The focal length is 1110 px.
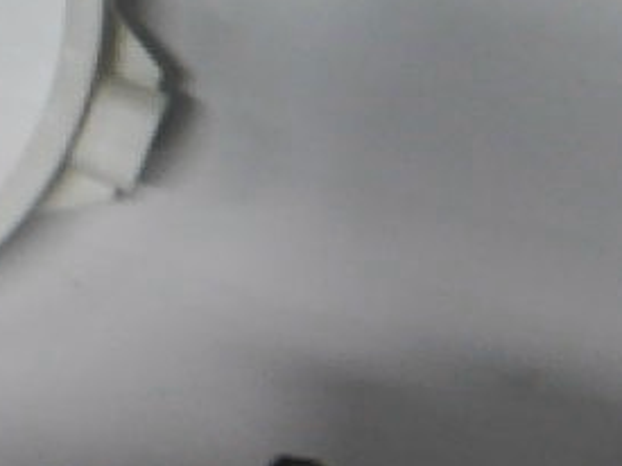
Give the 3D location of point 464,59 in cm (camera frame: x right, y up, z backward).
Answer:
(2.5, 2.8, -18.9)

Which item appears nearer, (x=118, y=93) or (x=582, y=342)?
(x=118, y=93)

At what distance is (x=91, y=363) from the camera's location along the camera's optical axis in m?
0.192

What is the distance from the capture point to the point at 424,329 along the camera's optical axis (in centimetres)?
19.7

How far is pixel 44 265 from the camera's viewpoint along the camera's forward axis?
0.188 metres

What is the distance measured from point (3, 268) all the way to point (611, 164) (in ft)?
0.342

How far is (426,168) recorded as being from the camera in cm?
19.2

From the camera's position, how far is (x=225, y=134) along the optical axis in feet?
0.614

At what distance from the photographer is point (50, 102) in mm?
176

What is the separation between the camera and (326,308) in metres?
0.194

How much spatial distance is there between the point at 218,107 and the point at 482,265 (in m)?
0.053

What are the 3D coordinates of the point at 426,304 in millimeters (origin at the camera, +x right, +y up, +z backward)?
(20, -12, -196)

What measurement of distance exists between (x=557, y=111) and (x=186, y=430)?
0.083 m

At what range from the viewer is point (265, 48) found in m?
0.185

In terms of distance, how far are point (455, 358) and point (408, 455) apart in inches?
0.77

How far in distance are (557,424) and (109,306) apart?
8.1 cm

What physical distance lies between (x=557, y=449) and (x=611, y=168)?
1.97 inches

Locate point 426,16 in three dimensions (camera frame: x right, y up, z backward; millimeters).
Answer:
(19, 35, -187)

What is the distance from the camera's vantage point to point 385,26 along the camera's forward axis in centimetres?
18.6
